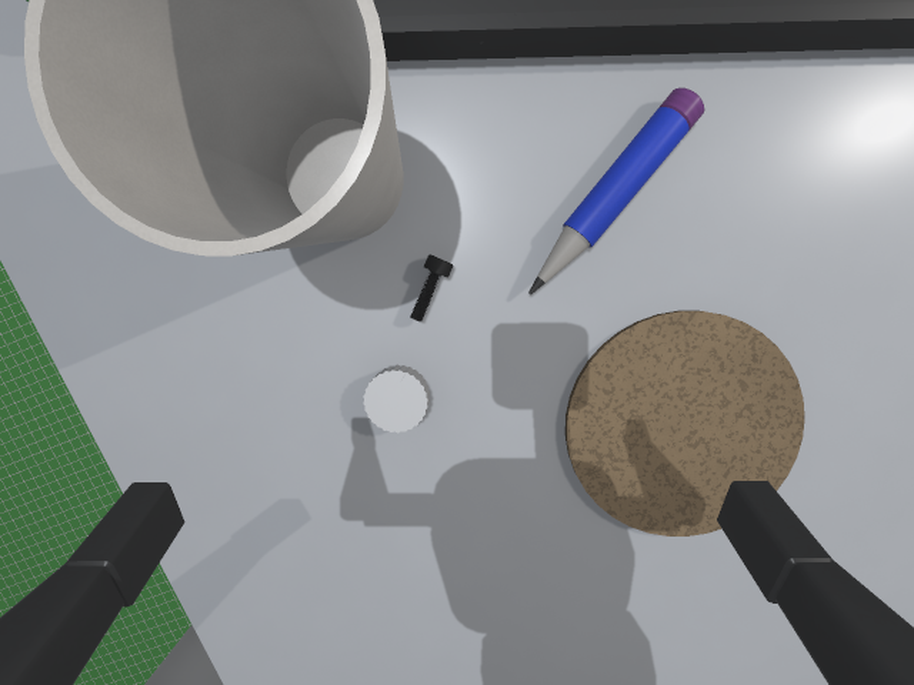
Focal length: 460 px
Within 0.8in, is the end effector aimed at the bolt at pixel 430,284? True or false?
true
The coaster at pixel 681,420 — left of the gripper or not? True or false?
false
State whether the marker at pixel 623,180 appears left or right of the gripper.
right
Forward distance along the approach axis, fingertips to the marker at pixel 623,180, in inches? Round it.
5in
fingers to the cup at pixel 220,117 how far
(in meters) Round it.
0.14m
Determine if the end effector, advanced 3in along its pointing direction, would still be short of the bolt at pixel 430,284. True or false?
true
